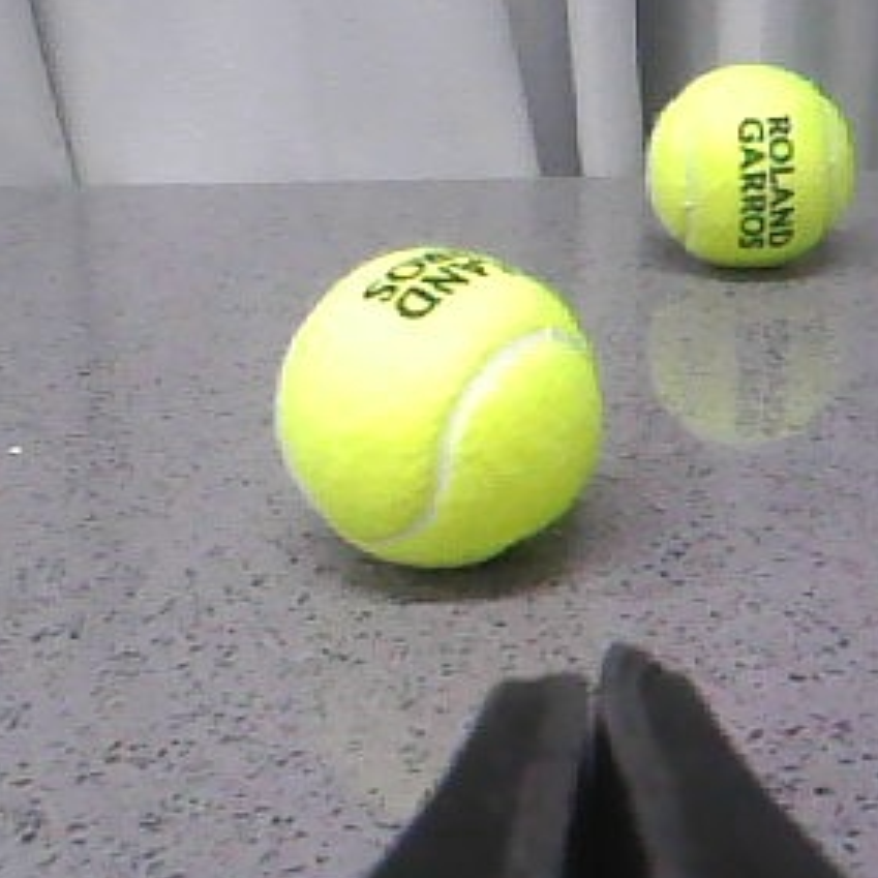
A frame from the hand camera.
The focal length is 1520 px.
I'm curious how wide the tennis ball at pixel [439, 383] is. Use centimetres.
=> Roughly 6.7 cm.
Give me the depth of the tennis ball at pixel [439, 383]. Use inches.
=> Somewhere near 11.6 in.
